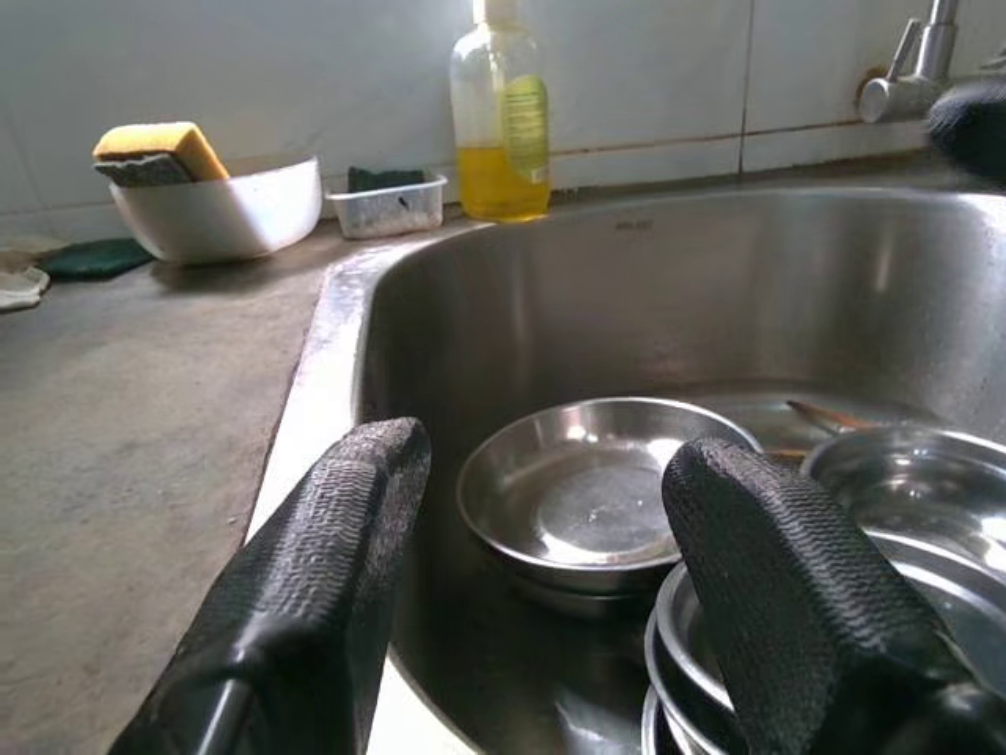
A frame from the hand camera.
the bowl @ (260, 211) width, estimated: 2 in
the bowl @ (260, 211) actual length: 5 in
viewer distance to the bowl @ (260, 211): 16 in
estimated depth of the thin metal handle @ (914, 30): 18 in
